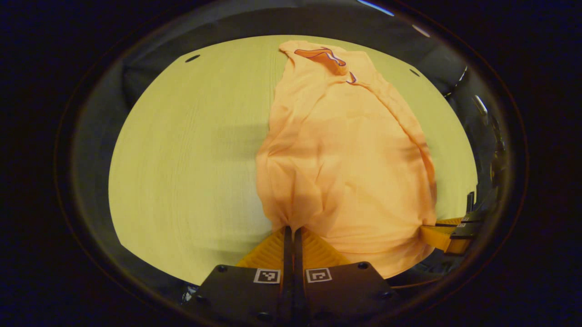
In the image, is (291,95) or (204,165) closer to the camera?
(204,165)

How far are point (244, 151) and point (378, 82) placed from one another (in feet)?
0.954

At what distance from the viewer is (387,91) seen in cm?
20.0

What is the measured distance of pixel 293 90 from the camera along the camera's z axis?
18.4cm

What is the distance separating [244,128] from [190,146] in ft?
0.261

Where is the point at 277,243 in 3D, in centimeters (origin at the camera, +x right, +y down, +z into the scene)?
(-1.2, 7.8, 10.9)

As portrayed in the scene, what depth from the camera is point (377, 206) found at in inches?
5.72

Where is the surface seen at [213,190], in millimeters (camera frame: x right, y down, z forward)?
(-87, 33, 144)

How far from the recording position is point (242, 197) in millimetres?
144

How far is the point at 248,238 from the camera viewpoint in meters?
0.133

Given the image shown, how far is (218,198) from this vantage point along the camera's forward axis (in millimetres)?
142

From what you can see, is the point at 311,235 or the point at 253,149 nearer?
the point at 311,235

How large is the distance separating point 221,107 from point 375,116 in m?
0.225

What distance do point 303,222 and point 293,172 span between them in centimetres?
6.1

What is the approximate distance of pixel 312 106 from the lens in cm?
17.6

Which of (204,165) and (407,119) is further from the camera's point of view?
(407,119)

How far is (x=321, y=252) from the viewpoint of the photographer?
95 mm

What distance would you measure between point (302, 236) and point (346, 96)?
22.2 cm

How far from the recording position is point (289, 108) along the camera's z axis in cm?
17.2

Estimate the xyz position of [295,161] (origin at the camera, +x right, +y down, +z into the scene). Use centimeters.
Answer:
(0.5, -0.5, 15.5)

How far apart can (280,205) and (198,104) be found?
8.28 inches
